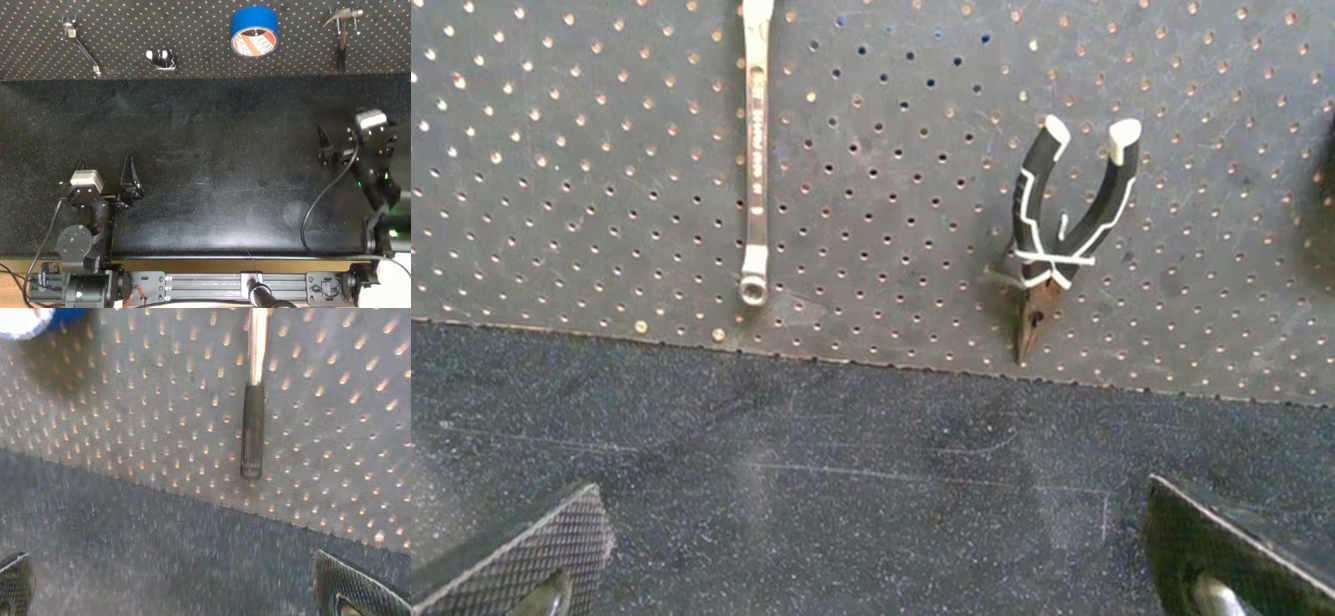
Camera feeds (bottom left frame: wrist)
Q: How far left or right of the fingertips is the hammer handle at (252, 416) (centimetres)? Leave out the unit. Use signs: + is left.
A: -6.2
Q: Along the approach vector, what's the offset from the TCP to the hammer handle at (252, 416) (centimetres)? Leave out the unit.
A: 16.7
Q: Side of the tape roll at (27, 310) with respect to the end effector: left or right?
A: left
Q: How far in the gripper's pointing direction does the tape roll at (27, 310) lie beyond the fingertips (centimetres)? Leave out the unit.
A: 19.1
